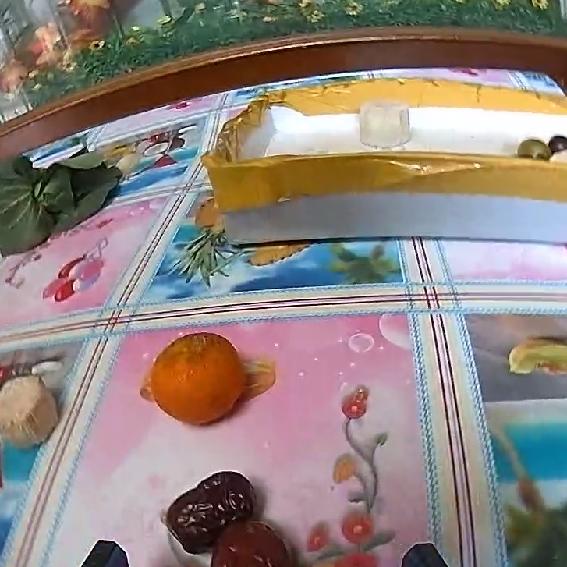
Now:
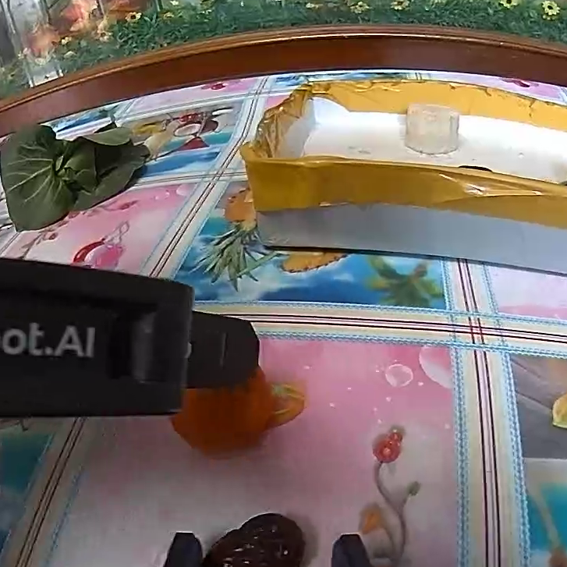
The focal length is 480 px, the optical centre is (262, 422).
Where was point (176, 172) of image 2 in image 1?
[148, 189]
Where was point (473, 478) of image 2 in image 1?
[437, 424]
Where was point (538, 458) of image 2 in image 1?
[498, 402]
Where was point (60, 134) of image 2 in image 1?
[36, 163]
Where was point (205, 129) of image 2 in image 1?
[173, 146]
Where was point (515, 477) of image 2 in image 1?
[477, 420]
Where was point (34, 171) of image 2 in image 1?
[14, 199]
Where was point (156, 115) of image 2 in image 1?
[126, 138]
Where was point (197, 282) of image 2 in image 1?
[173, 284]
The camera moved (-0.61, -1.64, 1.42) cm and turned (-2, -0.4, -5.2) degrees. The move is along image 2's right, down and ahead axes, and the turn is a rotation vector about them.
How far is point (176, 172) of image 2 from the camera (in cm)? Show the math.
Same point in image 1: (148, 189)
Lens distortion: too large to triangulate
Depth by eye ≈ 30.3 cm
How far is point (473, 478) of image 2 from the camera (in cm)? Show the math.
Same point in image 1: (437, 424)
Lens distortion: too large to triangulate
Depth by eye ≈ 13.6 cm
